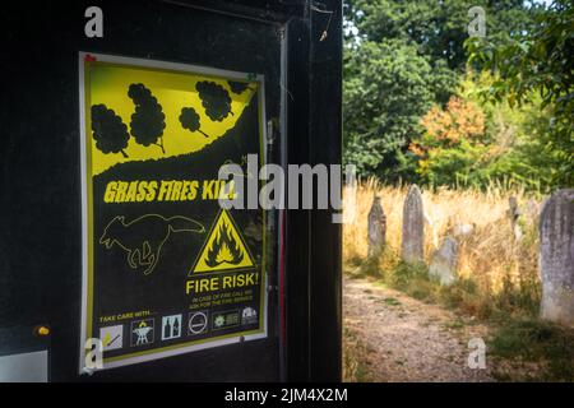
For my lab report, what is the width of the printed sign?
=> 24.3 cm
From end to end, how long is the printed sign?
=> 40.0 cm
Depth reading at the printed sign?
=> 97.2 cm
